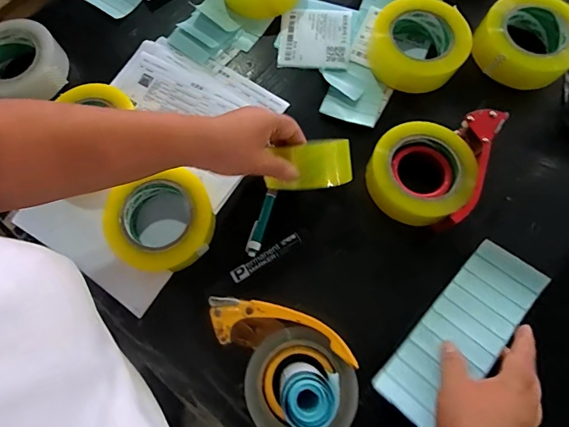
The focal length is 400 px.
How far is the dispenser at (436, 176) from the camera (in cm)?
51.0
